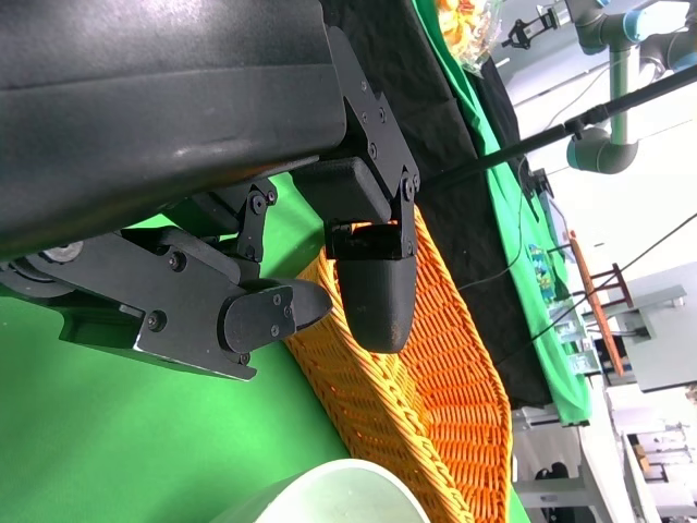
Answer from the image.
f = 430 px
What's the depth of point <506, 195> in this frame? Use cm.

approx. 91.6cm

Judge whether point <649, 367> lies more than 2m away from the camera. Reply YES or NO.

NO

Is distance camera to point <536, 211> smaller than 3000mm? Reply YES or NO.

YES

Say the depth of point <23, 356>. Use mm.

approx. 188mm

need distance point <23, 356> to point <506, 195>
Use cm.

approx. 88.7cm

